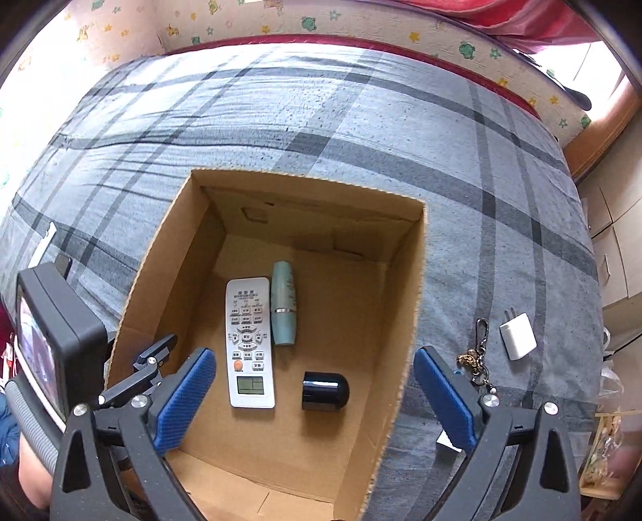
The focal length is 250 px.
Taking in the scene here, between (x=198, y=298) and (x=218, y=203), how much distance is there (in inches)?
4.34

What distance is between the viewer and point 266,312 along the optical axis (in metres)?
0.242

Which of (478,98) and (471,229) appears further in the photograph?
(478,98)

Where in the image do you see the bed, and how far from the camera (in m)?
(361, 120), 0.383 m

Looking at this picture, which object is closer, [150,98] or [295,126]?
[295,126]

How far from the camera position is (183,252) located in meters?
0.211

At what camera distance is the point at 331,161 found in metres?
0.341

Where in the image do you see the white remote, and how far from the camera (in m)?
(250,341), 0.233 m

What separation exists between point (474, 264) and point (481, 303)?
53 millimetres

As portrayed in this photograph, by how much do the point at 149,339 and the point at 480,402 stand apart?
23.8cm

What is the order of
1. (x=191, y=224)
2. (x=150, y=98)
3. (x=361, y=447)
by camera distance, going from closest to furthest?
(x=361, y=447) → (x=191, y=224) → (x=150, y=98)

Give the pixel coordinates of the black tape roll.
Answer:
(325,391)

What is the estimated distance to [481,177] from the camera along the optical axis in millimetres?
337

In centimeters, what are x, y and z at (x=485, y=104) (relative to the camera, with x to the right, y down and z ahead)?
(45.6, -47.0, 42.3)

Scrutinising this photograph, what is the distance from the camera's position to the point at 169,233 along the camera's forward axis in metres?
0.192

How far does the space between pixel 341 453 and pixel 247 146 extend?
457 mm

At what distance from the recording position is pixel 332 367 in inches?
9.49

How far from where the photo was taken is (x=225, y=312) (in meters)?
0.242

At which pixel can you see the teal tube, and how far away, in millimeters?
[283, 309], 242 millimeters

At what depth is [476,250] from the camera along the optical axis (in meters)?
0.288

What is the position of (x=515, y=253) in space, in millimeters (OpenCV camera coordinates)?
(303, -39, 286)
